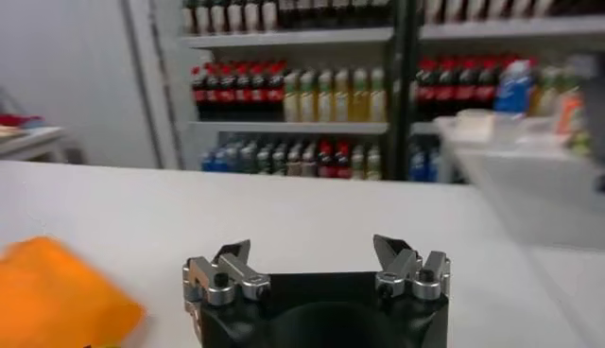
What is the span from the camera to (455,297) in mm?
346

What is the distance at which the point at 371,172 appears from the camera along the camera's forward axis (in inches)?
54.04

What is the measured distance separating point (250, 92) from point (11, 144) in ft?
2.749

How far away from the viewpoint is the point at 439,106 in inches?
48.75

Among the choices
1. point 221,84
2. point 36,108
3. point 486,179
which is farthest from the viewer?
point 36,108

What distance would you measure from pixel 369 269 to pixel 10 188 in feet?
2.516

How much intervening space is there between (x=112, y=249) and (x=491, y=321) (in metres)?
0.493

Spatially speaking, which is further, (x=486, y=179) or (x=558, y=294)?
(x=486, y=179)

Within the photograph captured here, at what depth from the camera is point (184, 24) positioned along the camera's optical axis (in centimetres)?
130.8

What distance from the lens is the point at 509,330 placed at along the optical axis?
0.304 metres

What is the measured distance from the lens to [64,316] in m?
0.313

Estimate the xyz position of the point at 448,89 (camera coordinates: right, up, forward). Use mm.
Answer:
(550, 340, 1202)

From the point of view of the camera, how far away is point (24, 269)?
38.7 centimetres

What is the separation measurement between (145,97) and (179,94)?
0.939 meters

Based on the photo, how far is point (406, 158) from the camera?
4.036ft

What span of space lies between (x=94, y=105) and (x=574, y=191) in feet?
8.663

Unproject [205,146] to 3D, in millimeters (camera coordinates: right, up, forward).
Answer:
(-517, 162, 1612)

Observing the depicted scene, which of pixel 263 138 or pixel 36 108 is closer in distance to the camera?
pixel 263 138

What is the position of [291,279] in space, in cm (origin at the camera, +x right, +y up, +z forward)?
(-0.8, -5.4, 16.7)

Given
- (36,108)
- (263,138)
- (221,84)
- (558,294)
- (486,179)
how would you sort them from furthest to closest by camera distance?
(36,108) > (263,138) > (221,84) > (486,179) > (558,294)

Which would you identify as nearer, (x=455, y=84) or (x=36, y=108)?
(x=455, y=84)

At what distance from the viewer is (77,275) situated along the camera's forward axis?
0.370m

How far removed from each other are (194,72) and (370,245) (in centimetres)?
124.3
